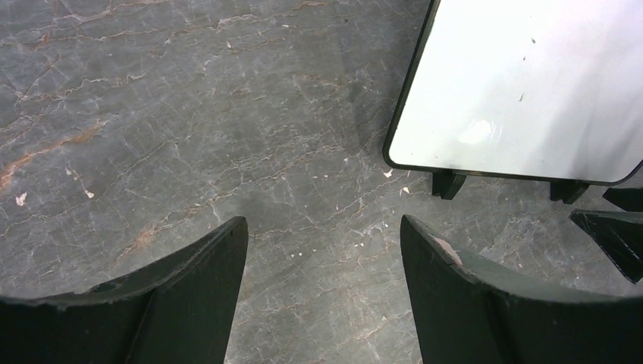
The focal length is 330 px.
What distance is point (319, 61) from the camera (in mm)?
327

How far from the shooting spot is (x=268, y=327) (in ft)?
0.957

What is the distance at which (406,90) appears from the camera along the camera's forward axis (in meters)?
0.267

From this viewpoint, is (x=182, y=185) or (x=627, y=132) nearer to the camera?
(x=182, y=185)

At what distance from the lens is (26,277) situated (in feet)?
0.833

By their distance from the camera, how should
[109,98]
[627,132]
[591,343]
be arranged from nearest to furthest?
[591,343], [109,98], [627,132]

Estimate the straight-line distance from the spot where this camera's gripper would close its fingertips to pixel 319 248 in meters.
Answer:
0.165

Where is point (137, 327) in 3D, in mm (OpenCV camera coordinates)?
(-39, 30, 67)

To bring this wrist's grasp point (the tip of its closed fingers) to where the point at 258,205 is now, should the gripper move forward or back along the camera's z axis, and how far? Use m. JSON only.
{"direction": "forward", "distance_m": 0.151}

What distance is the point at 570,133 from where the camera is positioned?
0.314 metres

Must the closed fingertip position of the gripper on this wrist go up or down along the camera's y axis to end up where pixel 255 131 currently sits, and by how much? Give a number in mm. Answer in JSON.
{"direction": "up", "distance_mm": 67}

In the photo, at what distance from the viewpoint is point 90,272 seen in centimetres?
26.4

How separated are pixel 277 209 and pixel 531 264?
0.942 ft

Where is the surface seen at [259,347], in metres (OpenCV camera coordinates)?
(-0.059, 0.146, 0.288)

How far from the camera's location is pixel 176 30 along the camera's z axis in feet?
0.977

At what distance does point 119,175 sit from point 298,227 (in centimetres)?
16.0

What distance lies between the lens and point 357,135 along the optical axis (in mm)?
328

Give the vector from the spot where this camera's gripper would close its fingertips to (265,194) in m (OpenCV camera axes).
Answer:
(-0.054, -0.008, 0.153)

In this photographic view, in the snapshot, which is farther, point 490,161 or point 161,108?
point 490,161

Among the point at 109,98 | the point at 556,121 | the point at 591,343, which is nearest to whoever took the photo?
the point at 591,343

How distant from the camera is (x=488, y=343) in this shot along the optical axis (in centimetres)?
6.5

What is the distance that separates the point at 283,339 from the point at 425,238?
23.1 cm

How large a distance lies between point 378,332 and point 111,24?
14.65 inches

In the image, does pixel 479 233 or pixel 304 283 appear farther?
pixel 479 233

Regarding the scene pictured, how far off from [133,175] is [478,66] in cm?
29.9

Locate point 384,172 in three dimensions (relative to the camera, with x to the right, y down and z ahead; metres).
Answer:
(0.058, -0.011, 0.331)

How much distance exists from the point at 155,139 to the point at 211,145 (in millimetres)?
47
